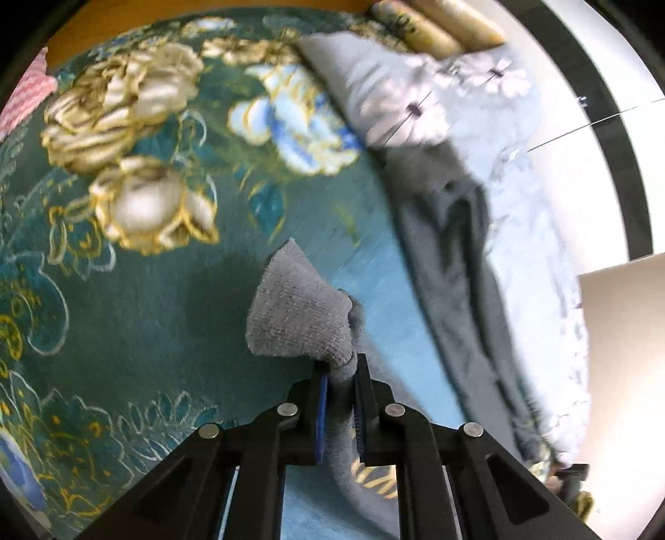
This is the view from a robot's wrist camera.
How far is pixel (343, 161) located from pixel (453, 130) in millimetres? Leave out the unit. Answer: 200
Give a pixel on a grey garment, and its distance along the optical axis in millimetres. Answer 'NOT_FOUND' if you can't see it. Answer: (453, 258), 290 millimeters
